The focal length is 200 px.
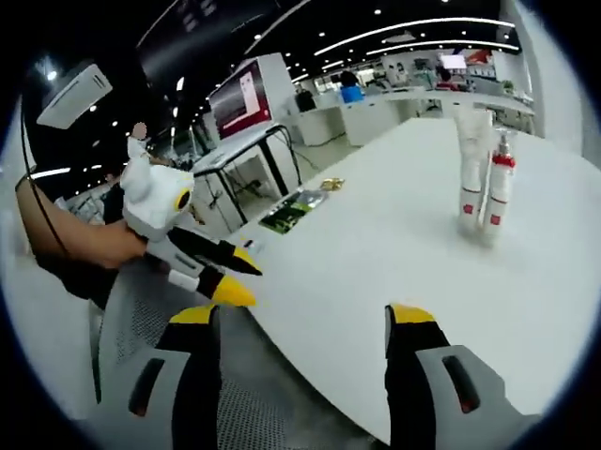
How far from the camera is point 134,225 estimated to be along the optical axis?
0.14 metres

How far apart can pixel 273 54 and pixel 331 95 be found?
218.0 cm

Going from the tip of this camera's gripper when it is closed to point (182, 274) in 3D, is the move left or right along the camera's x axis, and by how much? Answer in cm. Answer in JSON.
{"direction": "left", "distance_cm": 13.3}

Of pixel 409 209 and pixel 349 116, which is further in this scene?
pixel 349 116

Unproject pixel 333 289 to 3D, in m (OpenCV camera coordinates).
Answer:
(0.044, 0.094, 0.263)

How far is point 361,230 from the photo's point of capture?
341 millimetres

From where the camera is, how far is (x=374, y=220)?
350 mm

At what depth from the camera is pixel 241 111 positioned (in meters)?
0.59

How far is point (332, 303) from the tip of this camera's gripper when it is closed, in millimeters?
132

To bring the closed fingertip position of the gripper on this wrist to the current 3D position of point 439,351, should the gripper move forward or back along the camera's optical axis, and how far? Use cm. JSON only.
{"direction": "back", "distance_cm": 7.5}

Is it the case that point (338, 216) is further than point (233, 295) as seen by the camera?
Yes

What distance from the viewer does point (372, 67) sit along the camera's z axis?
4.12 meters

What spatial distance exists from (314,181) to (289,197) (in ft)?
0.30

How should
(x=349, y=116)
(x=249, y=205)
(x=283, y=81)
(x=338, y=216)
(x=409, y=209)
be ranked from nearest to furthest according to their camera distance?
(x=409, y=209), (x=338, y=216), (x=249, y=205), (x=349, y=116), (x=283, y=81)

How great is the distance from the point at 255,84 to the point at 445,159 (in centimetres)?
60.9

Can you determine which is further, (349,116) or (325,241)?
(349,116)

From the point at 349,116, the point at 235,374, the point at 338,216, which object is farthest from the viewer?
the point at 349,116

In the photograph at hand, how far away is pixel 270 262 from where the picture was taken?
34.9 cm

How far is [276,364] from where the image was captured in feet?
0.64

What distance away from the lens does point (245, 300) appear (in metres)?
0.20

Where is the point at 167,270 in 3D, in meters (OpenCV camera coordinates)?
(-0.138, 0.050, 0.166)

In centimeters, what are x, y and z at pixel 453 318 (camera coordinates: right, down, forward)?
(17.5, 11.2, 16.1)

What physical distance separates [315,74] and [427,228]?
18.869 ft

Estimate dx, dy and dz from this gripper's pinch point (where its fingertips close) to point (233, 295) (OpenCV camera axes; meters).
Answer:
(-0.086, 0.025, 0.068)

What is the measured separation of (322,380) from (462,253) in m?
0.25

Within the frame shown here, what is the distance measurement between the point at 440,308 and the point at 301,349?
0.17 m

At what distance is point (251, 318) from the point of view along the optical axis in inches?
10.35
